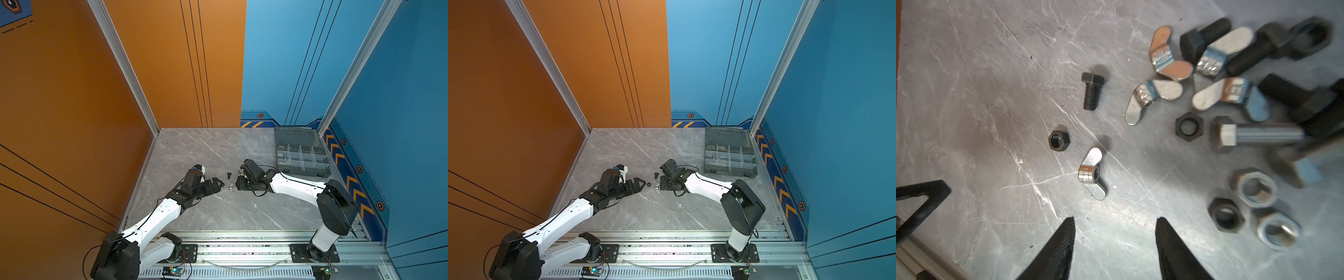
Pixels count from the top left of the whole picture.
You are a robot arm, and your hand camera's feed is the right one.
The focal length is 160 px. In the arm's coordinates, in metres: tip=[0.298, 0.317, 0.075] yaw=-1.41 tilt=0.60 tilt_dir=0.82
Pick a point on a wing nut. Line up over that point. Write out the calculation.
Wing nut: at (1092, 173)
Where the gripper would land: (1138, 190)
Gap right in the image ≈ -0.043 m
Gap up in the image ≈ 0.015 m
Image right, in the arm's axes = (cos(yaw), sin(yaw)) = (cos(-1.41), sin(-1.41)) = (0.160, -0.987)
Image up, in the arm's axes = (-sin(yaw), cos(yaw)) = (0.987, 0.160)
Move = gap right × image right + gap up × image up = -0.043 × (0.160, -0.987) + 0.015 × (0.987, 0.160) = (0.008, 0.045) m
Goal = tip + move = (0.298, 0.317) + (0.008, 0.045) = (0.306, 0.362) m
Length of the move = √(0.008² + 0.045²) = 0.046 m
Lined up before moving (within 0.02 m)? 0.046 ≥ 0.02, so no
